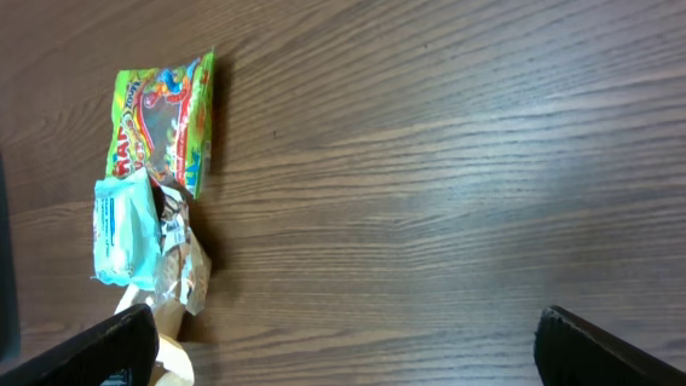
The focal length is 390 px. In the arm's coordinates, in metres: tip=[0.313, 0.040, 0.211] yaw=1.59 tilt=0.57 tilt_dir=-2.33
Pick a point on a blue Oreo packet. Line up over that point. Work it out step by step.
Blue Oreo packet: pixel (127, 251)
Spot straight below the gripper: (468, 218)
Offset right in the image ~ -0.330 m
Offset up in the image ~ -0.049 m
Image right, in the arm's axes = (cos(yaw), sin(yaw)) = (cos(1.59), sin(1.59)) = (-0.019, 1.000)
Image up, in the arm's axes = (-sin(yaw), cos(yaw)) = (-1.000, -0.019)
Move = offset right * image right + offset up * image up = -0.330 * (-0.019, 1.000) + (-0.049) * (-1.000, -0.019) = (0.055, -0.329) m
Target = tip + move = (0.313, 0.040) + (0.055, -0.329) = (0.368, -0.289) m
Distance to move = sqrt(0.055**2 + (-0.329)**2) = 0.334 m
Lined up already (within 0.02 m)? 0.334 >= 0.02, so no
